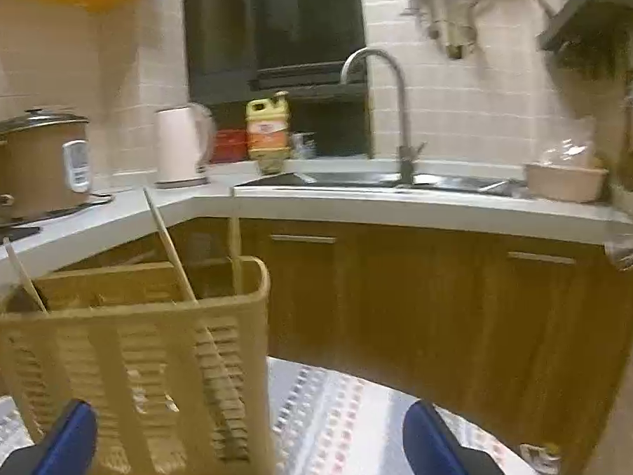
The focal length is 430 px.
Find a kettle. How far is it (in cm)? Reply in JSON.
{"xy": [182, 145], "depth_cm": 117.3}
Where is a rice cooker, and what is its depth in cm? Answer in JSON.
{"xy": [38, 163], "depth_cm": 85.3}
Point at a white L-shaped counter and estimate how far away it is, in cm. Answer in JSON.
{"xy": [396, 201], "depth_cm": 79.7}
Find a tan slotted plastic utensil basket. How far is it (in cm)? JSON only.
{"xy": [144, 373], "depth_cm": 24.9}
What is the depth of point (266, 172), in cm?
142.0
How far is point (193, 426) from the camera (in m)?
0.268
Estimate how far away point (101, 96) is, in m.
1.389
